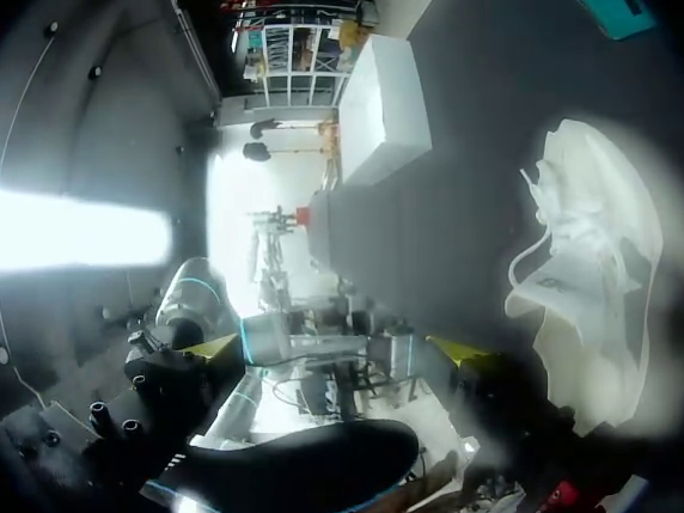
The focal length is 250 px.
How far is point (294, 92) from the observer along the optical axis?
171.91 inches

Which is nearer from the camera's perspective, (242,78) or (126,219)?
(126,219)

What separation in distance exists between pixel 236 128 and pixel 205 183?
134.9 centimetres

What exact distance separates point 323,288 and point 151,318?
2.980 metres

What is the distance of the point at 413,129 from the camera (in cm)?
42.1

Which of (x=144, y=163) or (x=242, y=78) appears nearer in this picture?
(x=144, y=163)

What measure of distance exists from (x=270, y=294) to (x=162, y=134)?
3.755 metres

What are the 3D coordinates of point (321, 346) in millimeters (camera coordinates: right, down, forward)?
(-182, 790, 2124)

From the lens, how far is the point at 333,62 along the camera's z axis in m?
3.246

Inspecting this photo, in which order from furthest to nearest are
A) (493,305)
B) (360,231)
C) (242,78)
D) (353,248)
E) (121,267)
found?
(242,78), (121,267), (353,248), (360,231), (493,305)

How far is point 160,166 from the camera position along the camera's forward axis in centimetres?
333.1

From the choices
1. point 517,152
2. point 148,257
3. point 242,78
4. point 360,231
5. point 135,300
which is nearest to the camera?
point 517,152

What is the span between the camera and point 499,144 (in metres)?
0.264

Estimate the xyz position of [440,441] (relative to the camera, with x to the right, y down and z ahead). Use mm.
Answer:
(836, 1565, 1582)

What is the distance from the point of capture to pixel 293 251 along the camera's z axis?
4435 millimetres

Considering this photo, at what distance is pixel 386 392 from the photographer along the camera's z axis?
284.7 centimetres

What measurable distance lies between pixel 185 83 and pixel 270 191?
279.6cm

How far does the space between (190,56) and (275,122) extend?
2297 mm

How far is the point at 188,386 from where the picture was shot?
69 mm

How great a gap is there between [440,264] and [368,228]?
459 mm

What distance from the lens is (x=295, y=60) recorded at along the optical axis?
10.105 ft

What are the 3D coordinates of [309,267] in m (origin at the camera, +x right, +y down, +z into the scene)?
(-0.586, 0.192, 4.476)

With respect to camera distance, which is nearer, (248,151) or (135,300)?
(135,300)
